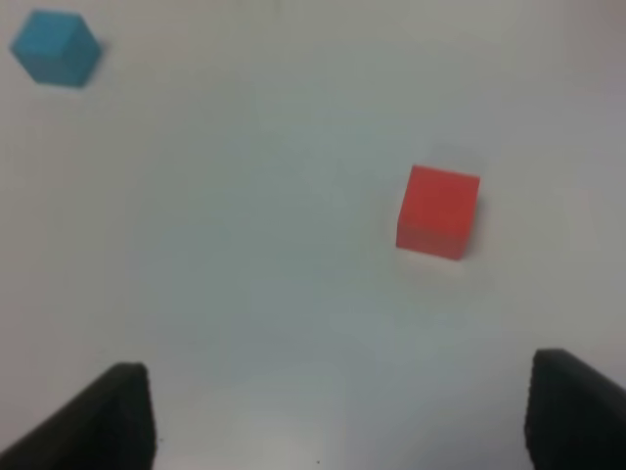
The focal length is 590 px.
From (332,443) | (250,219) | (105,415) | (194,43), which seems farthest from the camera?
(194,43)

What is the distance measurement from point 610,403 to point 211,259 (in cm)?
28.4

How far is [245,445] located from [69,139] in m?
0.23

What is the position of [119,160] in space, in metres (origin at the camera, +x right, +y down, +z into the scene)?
(-0.128, -0.050, 0.392)

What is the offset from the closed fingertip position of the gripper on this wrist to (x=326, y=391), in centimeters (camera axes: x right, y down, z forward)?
(0.3, 5.3, 19.8)

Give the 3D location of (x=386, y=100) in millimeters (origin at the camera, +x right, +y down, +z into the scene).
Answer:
(47, -90, 396)

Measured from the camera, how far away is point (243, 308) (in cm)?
34.1

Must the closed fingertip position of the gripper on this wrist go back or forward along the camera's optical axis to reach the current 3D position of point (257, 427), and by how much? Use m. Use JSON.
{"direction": "forward", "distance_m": 0.193}

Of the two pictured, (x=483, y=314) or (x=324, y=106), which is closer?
(x=483, y=314)

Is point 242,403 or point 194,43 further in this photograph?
point 194,43

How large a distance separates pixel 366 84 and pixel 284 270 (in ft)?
0.47

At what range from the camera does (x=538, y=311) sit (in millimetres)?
326

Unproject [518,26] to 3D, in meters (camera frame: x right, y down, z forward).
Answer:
(0.140, -0.144, 0.414)

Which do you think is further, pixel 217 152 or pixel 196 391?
pixel 217 152

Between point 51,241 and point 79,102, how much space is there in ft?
0.35

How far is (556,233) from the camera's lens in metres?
0.34

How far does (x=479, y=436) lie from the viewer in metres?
0.30

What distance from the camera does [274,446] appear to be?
309mm

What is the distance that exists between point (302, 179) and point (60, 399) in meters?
0.19

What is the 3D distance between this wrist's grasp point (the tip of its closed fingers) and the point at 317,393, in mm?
205

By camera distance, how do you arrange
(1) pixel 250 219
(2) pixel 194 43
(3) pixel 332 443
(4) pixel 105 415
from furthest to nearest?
(2) pixel 194 43 > (1) pixel 250 219 > (3) pixel 332 443 > (4) pixel 105 415

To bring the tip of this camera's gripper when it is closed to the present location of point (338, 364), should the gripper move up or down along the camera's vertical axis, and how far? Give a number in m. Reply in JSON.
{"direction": "down", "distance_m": 0.040}

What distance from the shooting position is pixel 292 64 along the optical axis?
0.42 metres

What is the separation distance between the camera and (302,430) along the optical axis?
311mm

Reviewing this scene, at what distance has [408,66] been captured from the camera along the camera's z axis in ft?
1.33

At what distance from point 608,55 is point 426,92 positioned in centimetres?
12.2

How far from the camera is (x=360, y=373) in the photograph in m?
0.32
